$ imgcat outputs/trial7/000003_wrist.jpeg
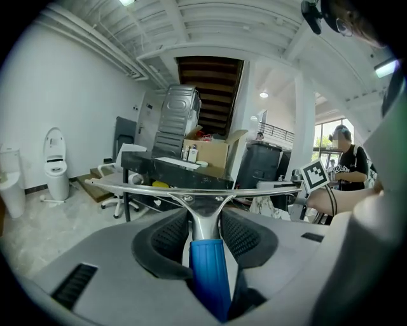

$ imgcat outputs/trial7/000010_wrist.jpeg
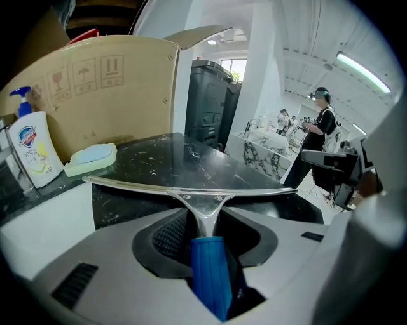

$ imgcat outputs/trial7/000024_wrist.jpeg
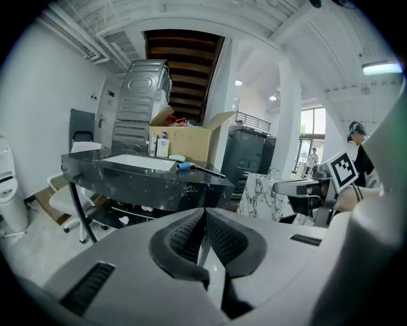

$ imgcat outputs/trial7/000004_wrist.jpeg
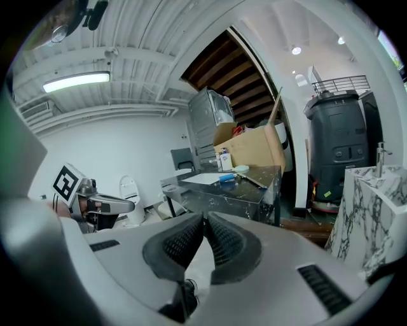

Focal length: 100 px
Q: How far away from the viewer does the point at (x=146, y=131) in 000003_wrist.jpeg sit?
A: The point at (x=146, y=131) in 000003_wrist.jpeg sits 3.00 meters from the camera.
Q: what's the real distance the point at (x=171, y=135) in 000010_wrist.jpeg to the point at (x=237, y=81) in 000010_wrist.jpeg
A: The segment joining the point at (x=171, y=135) in 000010_wrist.jpeg and the point at (x=237, y=81) in 000010_wrist.jpeg has a length of 1.36 meters.
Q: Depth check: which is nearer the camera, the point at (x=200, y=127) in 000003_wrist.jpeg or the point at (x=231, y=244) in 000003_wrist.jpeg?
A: Of the point at (x=200, y=127) in 000003_wrist.jpeg and the point at (x=231, y=244) in 000003_wrist.jpeg, the camera is closer to the point at (x=231, y=244) in 000003_wrist.jpeg.
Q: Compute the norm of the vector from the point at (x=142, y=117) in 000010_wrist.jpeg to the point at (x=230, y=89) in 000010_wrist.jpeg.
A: From the point at (x=142, y=117) in 000010_wrist.jpeg to the point at (x=230, y=89) in 000010_wrist.jpeg it is 1.38 meters.
